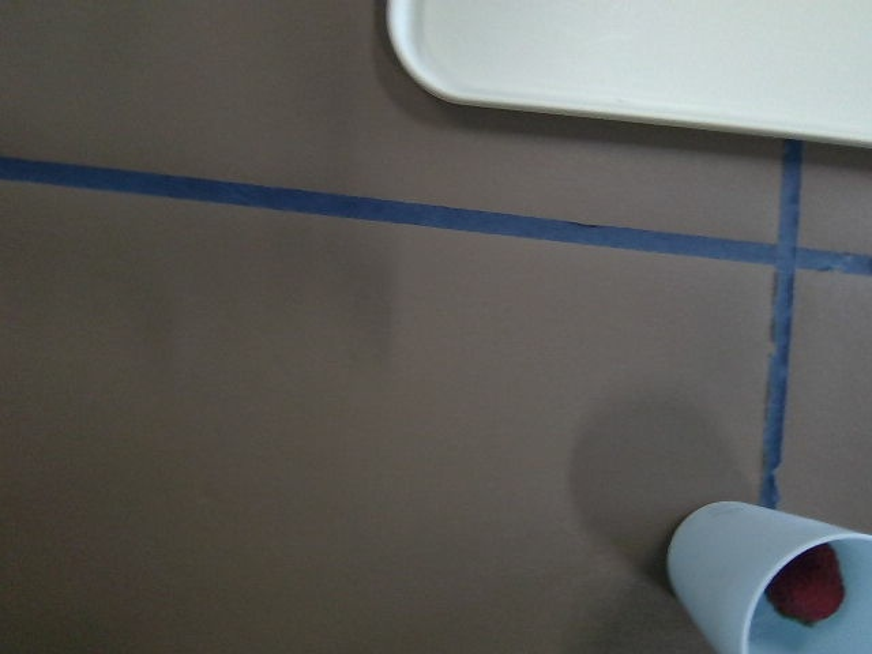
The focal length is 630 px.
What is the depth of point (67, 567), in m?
0.276
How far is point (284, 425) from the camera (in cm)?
28.2
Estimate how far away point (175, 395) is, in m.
0.279
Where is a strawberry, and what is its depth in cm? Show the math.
Position in the image: (807, 592)
Edges: (778, 611), (838, 568)
Size in the image = √((838 − 778)² + (611 − 568)²) = 74 px
Physical size ≈ 3.0 cm
Distance = focal length × physical size ÷ size in the image = 630 × 3.0 ÷ 74 = 25.5 cm
